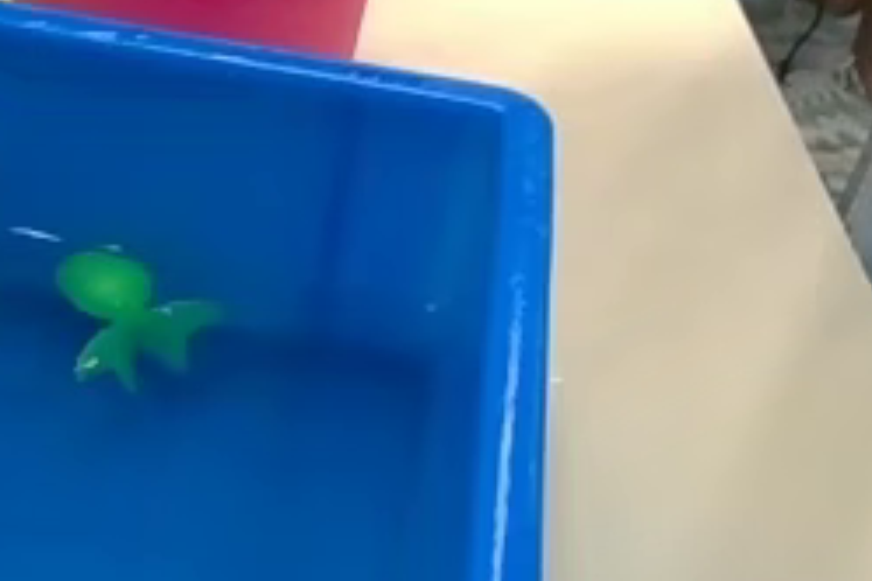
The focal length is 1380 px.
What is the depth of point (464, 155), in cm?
28.1
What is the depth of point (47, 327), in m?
0.308
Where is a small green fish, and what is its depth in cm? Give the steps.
Location: (99, 281)
Endpoints: (64, 295), (186, 362)
Apparent span = √((186 - 64)² + (362 - 295)²) = 139 px
Actual span ≈ 3.1 cm
Depth = focal length × actual span / apparent span = 1380 × 3.1 / 139 = 30.8 cm
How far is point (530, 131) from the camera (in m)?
0.272
